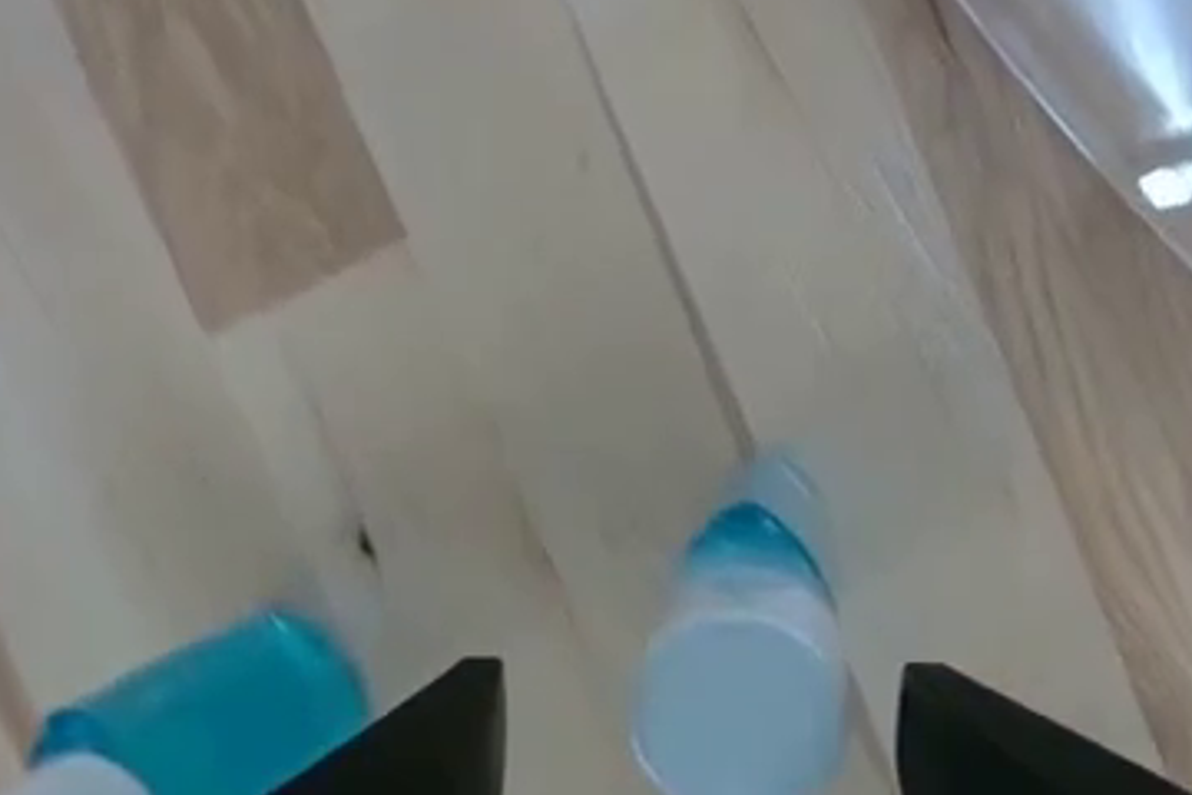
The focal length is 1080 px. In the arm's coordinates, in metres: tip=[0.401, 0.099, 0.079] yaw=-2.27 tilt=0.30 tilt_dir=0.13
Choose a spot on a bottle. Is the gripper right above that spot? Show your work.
Bottle: at (736, 737)
Where the gripper would land: (704, 704)
Gap right in the image: about 0.003 m
Gap up in the image: about -0.003 m
Image right, in the arm's axes = (cos(yaw), sin(yaw)) = (cos(-2.27), sin(-2.27)) = (-0.644, -0.765)
Image up, in the arm's axes = (-sin(yaw), cos(yaw)) = (0.765, -0.644)
Move = gap right * image right + gap up * image up = 0.003 * (-0.644, -0.765) + (-0.003) * (0.765, -0.644) = (-0.004, 0.000) m
Target = tip + move = (0.401, 0.099) + (-0.004, 0.000) = (0.397, 0.099) m
Length of the move = sqrt((-0.004)^2 + 0.000^2) = 0.004 m
Lined up (within 0.02 m)? 0.004 < 0.02, so yes
